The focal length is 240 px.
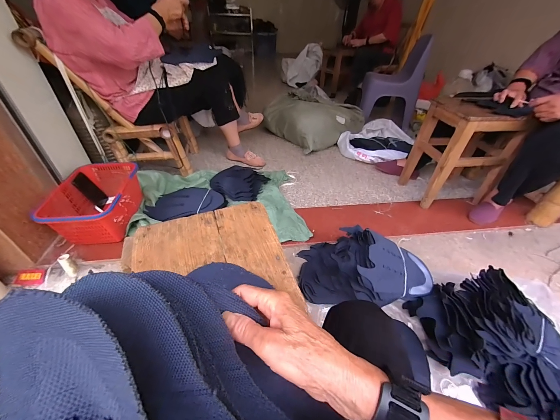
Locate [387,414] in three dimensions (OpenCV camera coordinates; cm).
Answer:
(7.8, 14.9, 17.4)

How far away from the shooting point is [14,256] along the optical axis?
0.79 metres

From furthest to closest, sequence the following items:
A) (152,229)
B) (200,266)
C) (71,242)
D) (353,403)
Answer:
1. (71,242)
2. (152,229)
3. (200,266)
4. (353,403)

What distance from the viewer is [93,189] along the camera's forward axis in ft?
3.46

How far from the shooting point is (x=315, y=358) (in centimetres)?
19.1

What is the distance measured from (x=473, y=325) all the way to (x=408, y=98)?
157.7cm

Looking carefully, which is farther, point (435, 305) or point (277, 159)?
point (277, 159)

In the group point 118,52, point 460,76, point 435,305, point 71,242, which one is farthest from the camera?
point 460,76

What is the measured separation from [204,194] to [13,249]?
630 mm

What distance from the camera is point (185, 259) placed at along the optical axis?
399 mm

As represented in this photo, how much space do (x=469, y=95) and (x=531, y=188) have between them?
487mm

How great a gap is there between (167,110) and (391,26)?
7.321ft

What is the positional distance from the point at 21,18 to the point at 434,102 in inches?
74.09

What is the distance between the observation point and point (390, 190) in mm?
1198

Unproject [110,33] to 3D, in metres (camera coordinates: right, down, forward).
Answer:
(-0.534, -0.556, 0.755)

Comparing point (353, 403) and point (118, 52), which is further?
point (118, 52)

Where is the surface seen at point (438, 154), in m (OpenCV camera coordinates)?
(0.693, -0.243, 1.054)

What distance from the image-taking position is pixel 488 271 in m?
0.71

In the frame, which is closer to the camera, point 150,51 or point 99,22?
point 99,22

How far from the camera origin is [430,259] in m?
0.91

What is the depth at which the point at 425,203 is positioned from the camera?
41.95 inches

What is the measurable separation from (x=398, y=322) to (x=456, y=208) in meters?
0.63

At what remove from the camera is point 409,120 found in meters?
1.77
